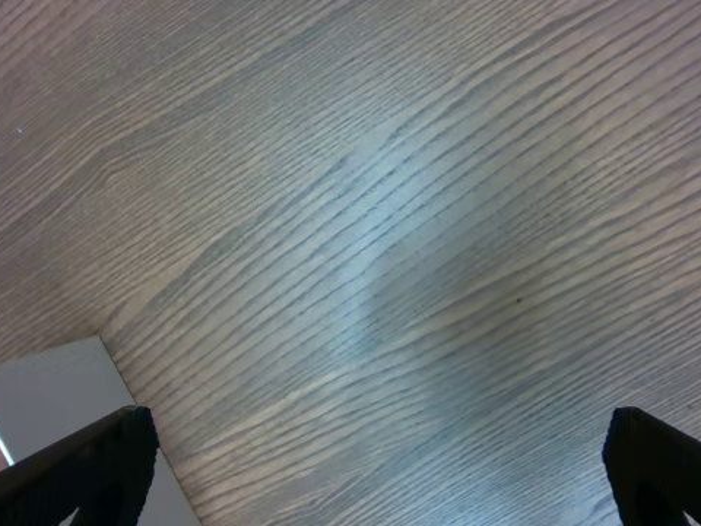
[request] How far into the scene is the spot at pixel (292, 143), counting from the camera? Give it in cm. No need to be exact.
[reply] 33
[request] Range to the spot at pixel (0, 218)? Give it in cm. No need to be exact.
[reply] 37
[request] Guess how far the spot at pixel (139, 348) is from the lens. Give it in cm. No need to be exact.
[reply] 35
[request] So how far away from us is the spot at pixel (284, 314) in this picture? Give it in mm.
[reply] 334
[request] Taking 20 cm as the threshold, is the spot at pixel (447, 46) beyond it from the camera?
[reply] yes
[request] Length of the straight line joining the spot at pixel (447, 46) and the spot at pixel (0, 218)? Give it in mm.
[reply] 349
